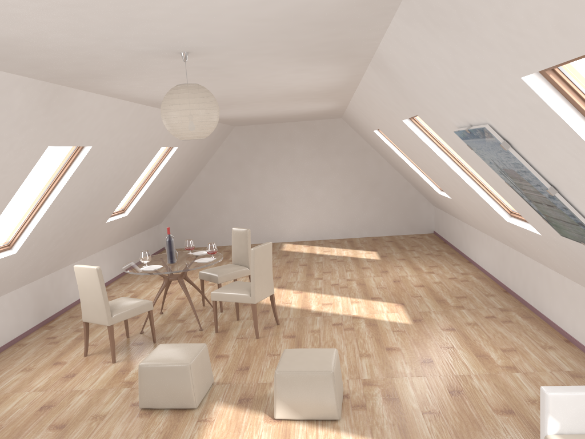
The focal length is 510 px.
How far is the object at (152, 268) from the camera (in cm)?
579.4
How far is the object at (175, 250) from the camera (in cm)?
617.4
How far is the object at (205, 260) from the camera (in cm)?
601.5
